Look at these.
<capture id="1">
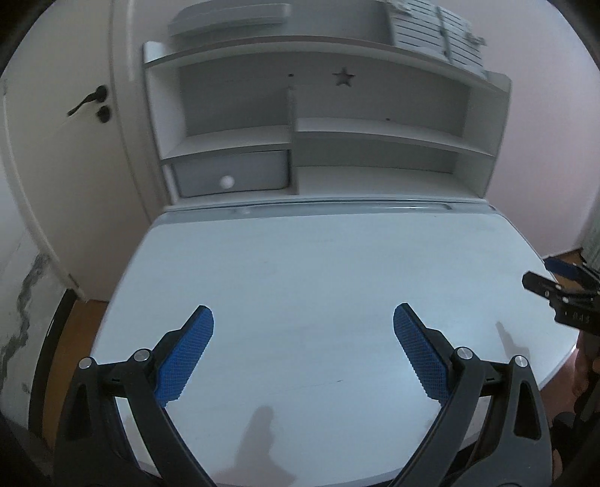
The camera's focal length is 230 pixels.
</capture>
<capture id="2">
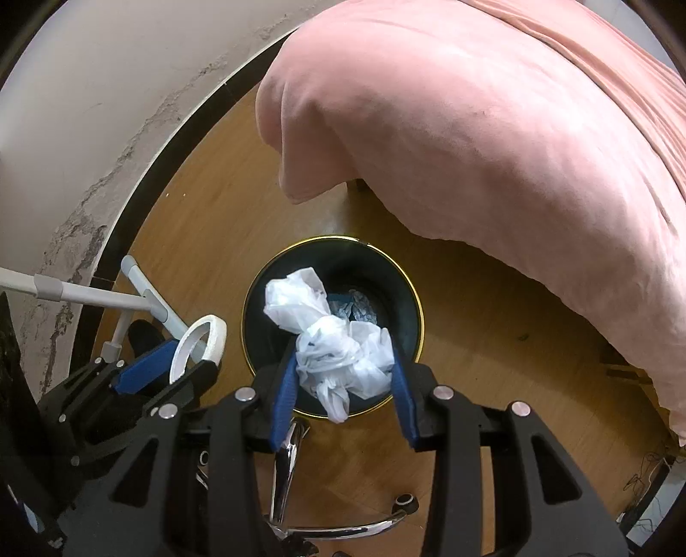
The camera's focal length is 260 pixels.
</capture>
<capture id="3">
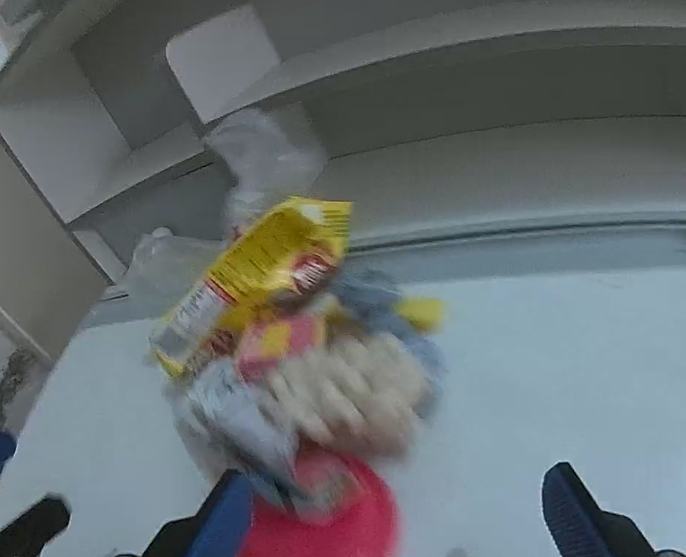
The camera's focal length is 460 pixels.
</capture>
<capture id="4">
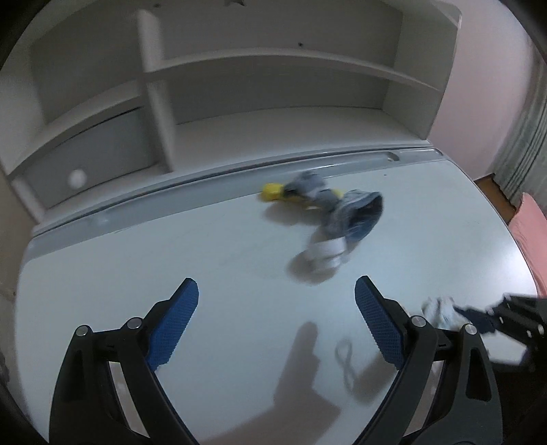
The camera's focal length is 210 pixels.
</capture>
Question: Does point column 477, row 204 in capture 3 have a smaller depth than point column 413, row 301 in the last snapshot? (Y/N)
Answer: N

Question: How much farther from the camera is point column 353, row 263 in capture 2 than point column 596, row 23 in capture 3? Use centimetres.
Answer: 19.7 centimeters

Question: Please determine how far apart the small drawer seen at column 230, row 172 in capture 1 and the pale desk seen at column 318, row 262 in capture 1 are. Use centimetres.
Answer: 24.7 centimeters

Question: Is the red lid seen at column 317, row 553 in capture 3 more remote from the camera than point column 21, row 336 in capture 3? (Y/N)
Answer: N

